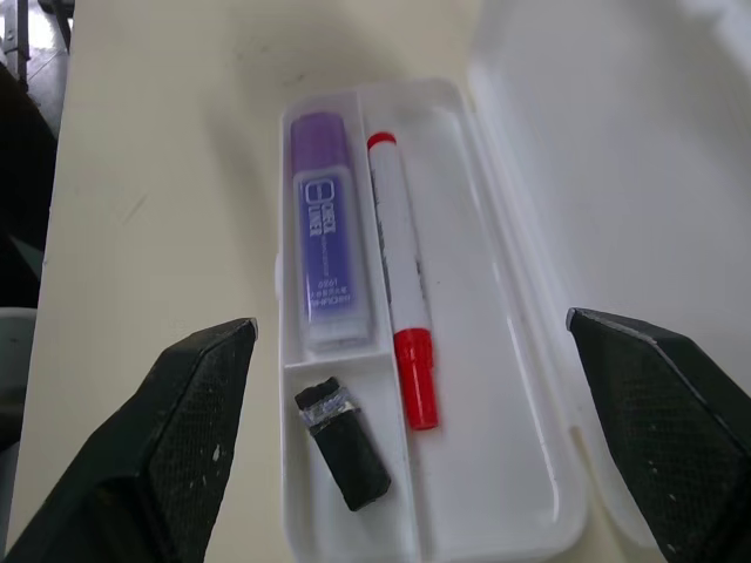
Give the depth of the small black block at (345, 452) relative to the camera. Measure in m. Looks like 0.15 m.
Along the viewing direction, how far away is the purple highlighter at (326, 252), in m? About 0.18 m.
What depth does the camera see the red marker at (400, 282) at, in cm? Maybe 18 cm.
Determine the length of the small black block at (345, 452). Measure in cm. 4 cm, roughly.
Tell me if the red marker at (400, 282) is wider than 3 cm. No
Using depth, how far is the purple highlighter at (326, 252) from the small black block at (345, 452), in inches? I'd say 3 in.
